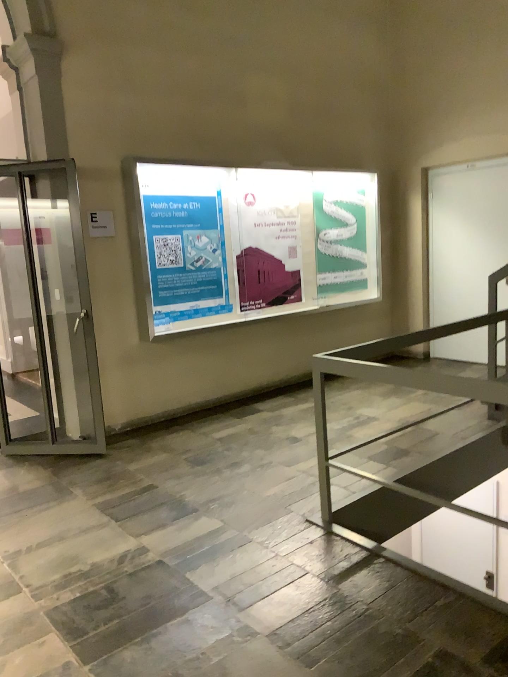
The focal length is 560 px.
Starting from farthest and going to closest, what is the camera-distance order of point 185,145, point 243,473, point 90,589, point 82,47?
point 185,145 > point 82,47 > point 243,473 > point 90,589

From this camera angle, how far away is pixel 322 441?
2.88 metres

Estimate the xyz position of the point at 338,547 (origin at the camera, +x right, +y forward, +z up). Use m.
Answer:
(0.41, 2.72, -1.05)

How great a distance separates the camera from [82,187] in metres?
4.39

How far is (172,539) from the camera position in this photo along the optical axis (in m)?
2.86

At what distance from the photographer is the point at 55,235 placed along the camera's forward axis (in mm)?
4188

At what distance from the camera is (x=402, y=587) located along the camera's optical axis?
7.75ft

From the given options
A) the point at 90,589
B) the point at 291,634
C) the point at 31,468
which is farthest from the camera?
the point at 31,468

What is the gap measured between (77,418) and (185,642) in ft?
8.93

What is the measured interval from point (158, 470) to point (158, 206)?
219 cm

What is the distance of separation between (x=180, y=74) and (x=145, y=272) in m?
1.72

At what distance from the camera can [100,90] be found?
4379 mm

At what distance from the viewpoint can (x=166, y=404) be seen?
4992mm

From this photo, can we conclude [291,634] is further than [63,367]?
No

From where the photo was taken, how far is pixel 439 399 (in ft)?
15.2

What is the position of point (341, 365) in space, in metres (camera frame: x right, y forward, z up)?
(0.43, 2.73, -0.16)

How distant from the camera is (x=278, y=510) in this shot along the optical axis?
3.12 metres

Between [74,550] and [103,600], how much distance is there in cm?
49

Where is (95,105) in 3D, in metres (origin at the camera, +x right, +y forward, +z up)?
(-1.22, 4.37, 1.75)

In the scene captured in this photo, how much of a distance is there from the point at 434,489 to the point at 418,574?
1358mm

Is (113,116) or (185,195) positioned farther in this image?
(185,195)

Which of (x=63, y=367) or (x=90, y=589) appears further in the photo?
(x=63, y=367)

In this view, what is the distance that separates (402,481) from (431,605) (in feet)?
4.77
